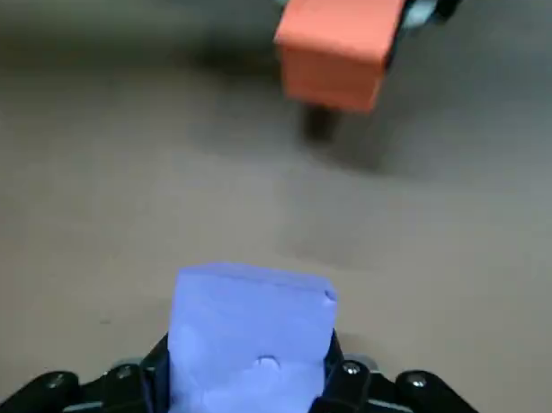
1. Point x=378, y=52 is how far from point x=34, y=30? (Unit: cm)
35.4 centimeters
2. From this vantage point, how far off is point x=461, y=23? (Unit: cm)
27.7 centimeters
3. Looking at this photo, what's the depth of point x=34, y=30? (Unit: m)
0.342 meters
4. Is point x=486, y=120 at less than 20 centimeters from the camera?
No
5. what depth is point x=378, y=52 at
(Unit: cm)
15.9 centimeters
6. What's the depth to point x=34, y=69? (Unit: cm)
33.4 centimeters
